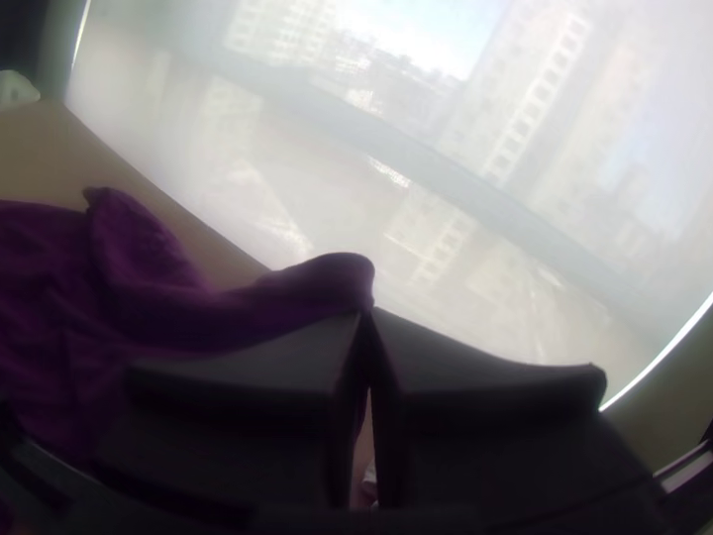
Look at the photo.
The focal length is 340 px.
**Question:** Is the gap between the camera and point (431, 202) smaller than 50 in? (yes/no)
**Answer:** yes

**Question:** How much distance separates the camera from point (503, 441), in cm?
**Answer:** It's 3.7 cm away.

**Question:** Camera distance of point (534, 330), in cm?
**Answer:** About 60.5 cm.

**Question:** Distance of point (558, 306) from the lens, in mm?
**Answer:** The depth is 566 mm.

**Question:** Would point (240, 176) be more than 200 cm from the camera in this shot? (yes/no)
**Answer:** no

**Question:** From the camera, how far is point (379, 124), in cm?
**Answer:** Roughly 53.3 cm from the viewpoint.

